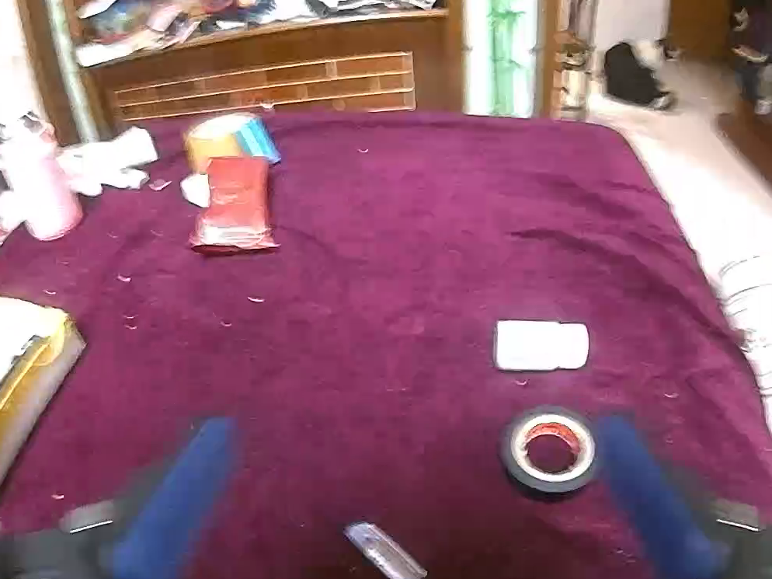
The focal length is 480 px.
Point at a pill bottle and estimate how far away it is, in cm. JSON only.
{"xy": [542, 346], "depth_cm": 30.9}
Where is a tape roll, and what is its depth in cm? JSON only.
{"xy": [550, 452], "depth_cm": 27.2}
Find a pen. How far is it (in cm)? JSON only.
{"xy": [394, 565], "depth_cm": 22.2}
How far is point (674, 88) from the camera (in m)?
3.198
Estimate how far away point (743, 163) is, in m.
2.261
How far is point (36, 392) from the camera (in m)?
0.276
